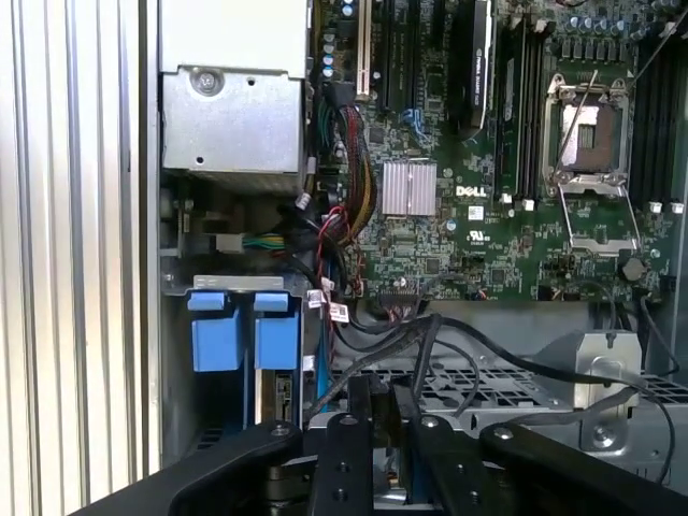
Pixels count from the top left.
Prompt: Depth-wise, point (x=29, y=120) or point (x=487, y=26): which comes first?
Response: It's point (x=487, y=26).

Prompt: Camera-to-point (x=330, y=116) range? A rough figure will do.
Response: It's 315 millimetres away.

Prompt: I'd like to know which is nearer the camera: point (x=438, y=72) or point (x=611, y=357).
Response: That's point (x=611, y=357).

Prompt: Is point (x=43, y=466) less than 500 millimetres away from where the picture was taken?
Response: yep

